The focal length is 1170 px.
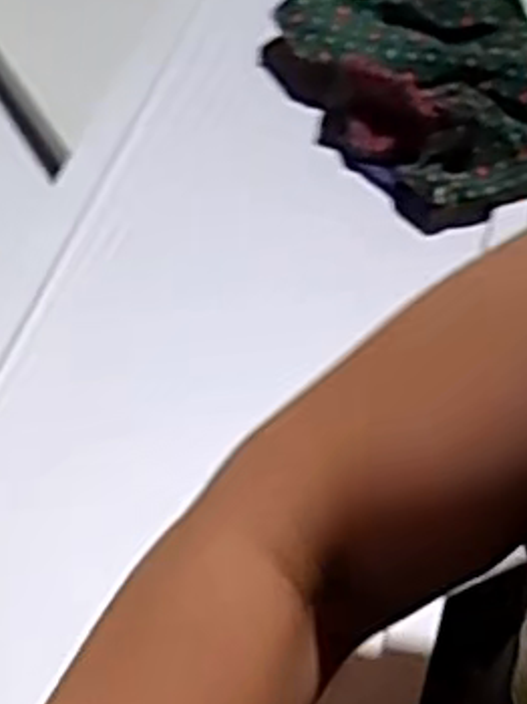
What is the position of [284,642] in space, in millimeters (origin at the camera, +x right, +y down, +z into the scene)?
(6, 88, 354)

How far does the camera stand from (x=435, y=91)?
2.070 feet

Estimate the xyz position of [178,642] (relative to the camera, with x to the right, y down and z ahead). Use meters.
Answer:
(-0.026, 0.088, 0.354)

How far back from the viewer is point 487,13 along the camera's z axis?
0.672m

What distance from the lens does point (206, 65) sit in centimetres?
69.4

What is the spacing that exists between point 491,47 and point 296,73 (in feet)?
0.362

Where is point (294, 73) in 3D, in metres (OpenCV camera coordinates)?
(0.018, -0.157, 0.657)

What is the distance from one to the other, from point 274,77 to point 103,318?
18.7cm

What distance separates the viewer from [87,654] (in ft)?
1.236

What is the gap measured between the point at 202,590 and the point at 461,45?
1.325ft

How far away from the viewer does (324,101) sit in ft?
2.159

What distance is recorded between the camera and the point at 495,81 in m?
0.640

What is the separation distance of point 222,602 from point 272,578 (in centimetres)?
1.7

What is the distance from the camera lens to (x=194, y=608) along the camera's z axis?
357mm

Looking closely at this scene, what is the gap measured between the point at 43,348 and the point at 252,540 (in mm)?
254

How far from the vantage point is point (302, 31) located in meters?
0.662

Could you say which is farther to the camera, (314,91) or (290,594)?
(314,91)

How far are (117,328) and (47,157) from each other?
0.122 meters

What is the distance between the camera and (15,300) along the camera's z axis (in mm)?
586

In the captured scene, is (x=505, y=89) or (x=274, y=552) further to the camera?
(x=505, y=89)

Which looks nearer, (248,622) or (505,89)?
(248,622)
